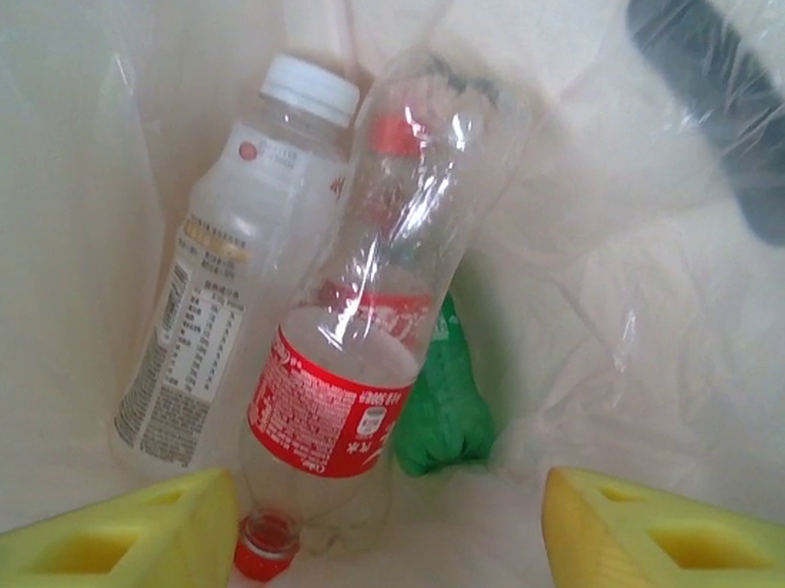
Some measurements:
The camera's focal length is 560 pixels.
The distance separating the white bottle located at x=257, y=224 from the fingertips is 159mm.
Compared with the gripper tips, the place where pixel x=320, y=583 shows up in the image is lower.
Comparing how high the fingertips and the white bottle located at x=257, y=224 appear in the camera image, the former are lower.
